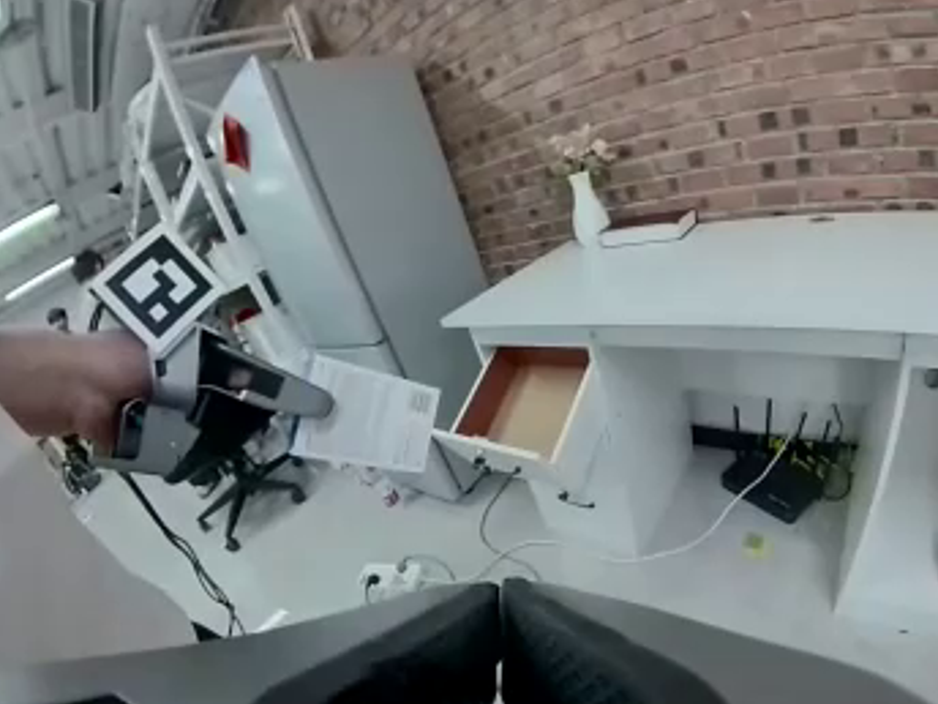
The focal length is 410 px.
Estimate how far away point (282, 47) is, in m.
1.359
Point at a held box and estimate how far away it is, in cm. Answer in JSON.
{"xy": [350, 416], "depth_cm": 34.2}
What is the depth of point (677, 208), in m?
1.045
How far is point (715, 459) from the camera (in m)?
1.265
